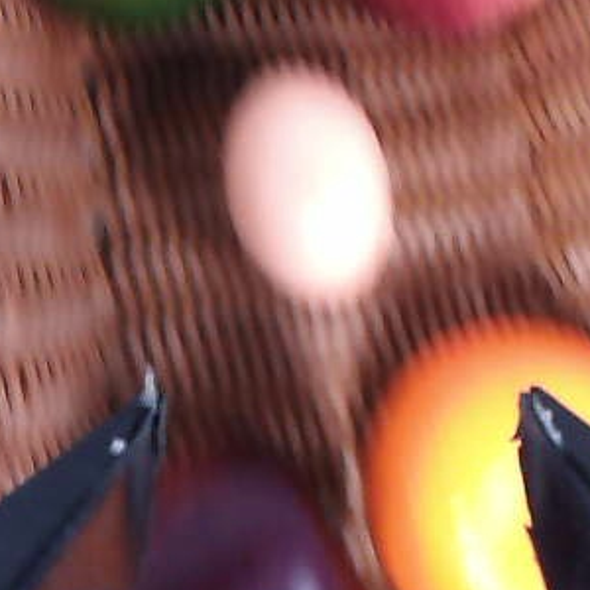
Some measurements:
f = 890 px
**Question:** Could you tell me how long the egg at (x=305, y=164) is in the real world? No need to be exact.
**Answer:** It measures roughly 0.06 metres.

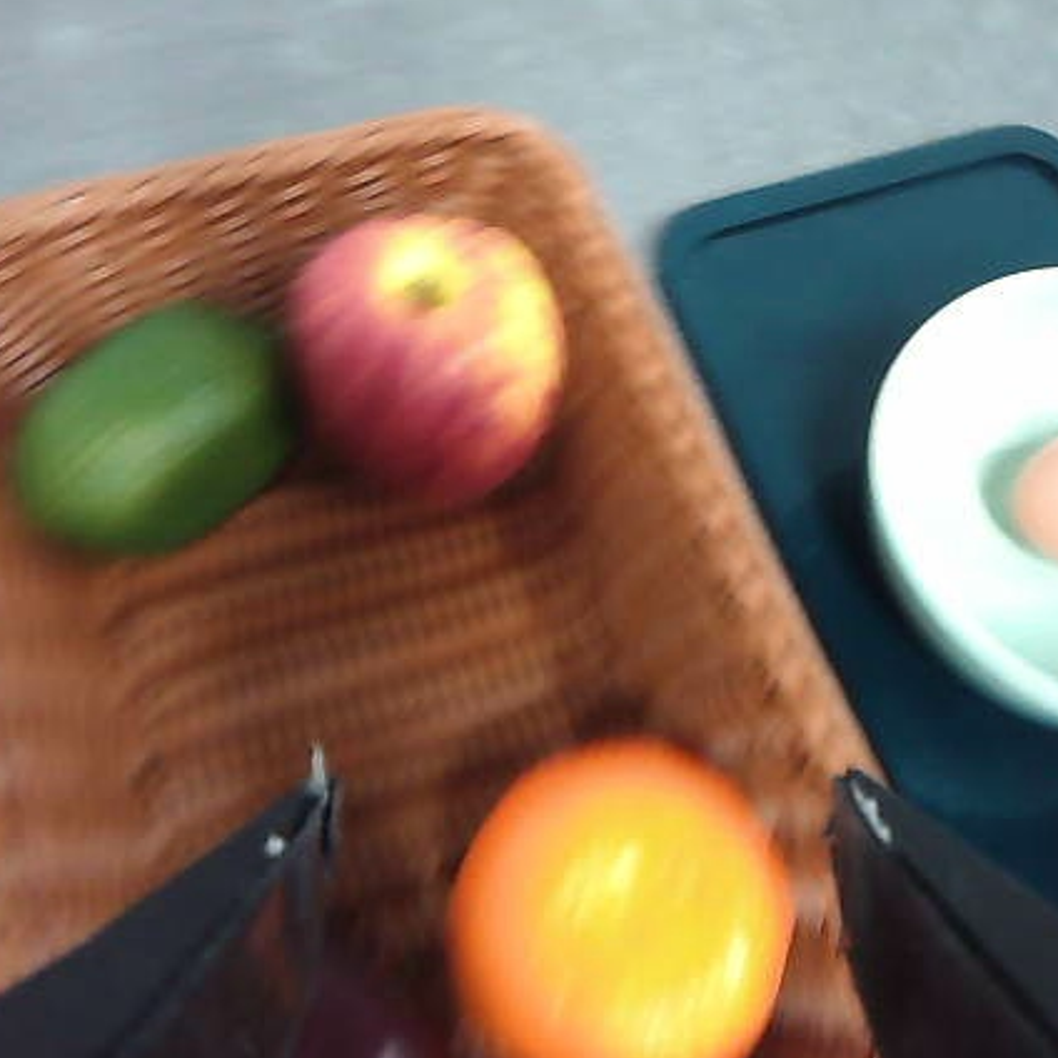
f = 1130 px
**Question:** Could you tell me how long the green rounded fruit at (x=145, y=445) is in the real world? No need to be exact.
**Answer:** It measures roughly 0.08 metres.

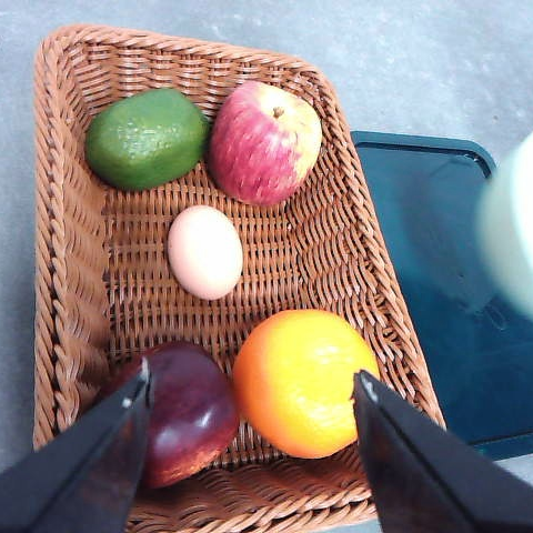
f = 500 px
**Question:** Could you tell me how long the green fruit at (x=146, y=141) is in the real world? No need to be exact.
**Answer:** It measures roughly 0.08 metres.

